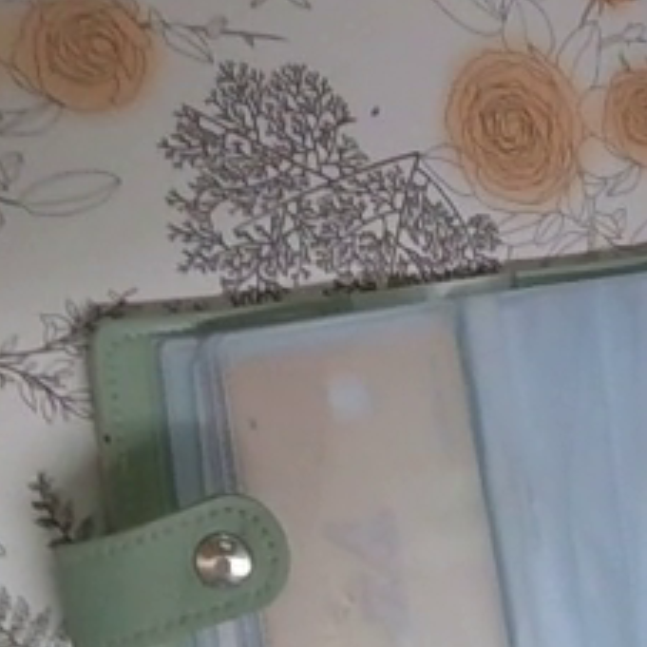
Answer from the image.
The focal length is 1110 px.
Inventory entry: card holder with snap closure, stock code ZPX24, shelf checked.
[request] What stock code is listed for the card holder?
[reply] ZPX24
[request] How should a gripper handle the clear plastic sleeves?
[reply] Gently, without creasing or tearing them
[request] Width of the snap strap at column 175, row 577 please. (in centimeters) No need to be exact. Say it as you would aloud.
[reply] two centimetres
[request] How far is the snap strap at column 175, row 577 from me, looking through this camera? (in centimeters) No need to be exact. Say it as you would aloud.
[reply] twenty centimetres
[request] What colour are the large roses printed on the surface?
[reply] Orange
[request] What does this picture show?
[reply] An open card holder with clear plastic sleeves and a snap strap lies on a surface printed with flowers and leafy branches.
